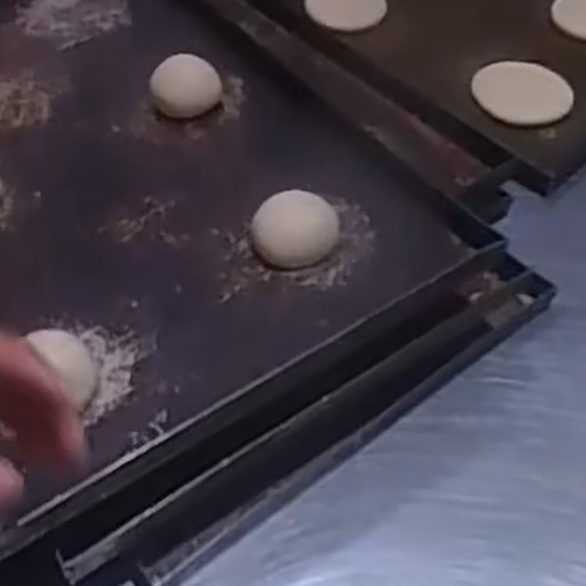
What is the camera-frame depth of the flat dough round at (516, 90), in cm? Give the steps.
Edges: (470, 85), (574, 102)
Physical size across the view ≈ 10.3 cm
Size in pixels = √((574 − 470)² + (102 − 85)²) = 105 px
Focal length ≈ 980 px
Depth = focal length × physical size ÷ size in pixels = 980 × 10.3 ÷ 105 = 96.1 cm
